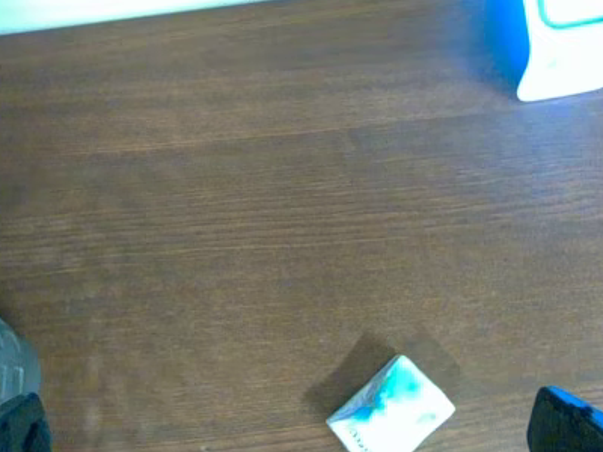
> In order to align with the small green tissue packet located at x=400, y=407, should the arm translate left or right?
right
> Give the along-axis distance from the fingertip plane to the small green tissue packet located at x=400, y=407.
18.1 cm
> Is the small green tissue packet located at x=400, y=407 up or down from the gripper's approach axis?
down
